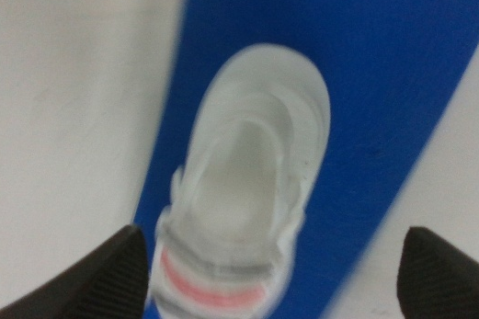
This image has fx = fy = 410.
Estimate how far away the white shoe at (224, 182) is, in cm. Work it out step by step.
Physical size ≈ 5.5 cm
Edge pixels: (179, 170), (305, 205)
Size in pixels = √((305 - 179)² + (205 - 170)²) = 131 px
Depth = focal length × physical size / size in pixels = 410 × 5.5 / 131 = 17.2 cm
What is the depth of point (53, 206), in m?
0.194
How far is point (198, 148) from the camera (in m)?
0.172
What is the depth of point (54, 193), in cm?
19.2
